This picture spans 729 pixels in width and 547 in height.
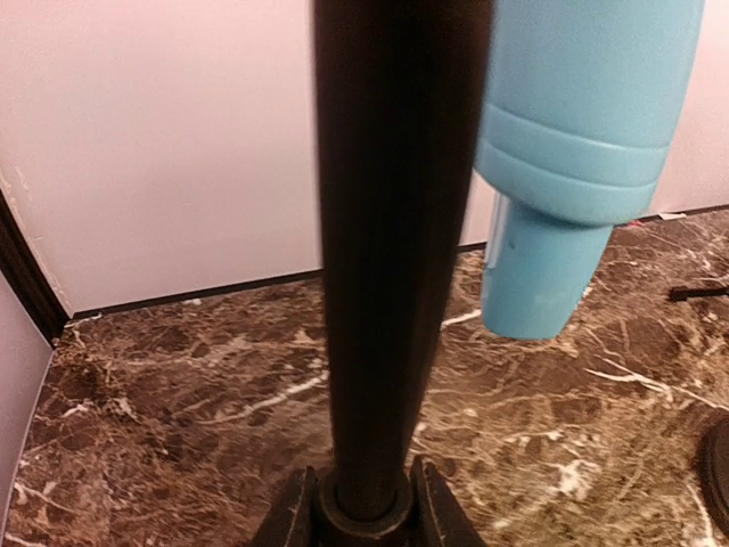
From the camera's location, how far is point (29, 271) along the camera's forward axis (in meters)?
0.305

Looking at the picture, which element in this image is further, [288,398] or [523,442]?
[288,398]

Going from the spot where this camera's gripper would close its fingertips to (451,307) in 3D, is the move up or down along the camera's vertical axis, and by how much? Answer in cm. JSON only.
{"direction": "up", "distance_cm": 2.7}

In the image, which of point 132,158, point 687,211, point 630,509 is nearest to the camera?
point 630,509

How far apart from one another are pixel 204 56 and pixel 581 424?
0.387m

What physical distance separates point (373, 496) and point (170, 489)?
8.42 inches

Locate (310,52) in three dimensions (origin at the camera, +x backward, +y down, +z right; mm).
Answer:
(-272, -174, -35)

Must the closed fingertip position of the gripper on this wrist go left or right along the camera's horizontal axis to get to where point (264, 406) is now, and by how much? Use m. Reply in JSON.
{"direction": "left", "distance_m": 0.065}

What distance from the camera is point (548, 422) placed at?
0.232 meters

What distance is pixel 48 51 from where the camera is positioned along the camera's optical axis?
212 mm

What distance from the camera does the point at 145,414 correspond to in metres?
0.250

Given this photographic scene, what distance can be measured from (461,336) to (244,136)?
0.241m

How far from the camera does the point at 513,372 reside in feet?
0.880

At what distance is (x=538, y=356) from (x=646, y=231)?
0.291 metres

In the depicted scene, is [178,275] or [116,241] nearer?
[116,241]

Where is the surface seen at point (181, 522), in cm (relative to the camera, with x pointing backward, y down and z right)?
(-18.9, 15.1, -10.6)

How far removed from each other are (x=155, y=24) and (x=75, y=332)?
0.958ft

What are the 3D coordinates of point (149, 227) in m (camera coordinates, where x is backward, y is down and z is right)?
(-0.332, -0.045, -0.193)

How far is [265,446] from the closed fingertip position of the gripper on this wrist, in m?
0.164

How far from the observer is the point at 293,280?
369mm

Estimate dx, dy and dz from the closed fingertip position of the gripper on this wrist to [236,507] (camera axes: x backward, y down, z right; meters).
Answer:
(-0.107, 0.086, -0.074)

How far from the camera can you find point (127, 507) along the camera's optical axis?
0.632 ft

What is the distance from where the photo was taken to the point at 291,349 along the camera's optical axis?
0.979ft

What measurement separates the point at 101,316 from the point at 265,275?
0.179m

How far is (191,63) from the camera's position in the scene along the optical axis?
0.255 meters

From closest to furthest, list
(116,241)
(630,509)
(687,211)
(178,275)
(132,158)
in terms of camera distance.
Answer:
(630,509) → (132,158) → (116,241) → (178,275) → (687,211)

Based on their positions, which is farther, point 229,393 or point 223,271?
point 223,271
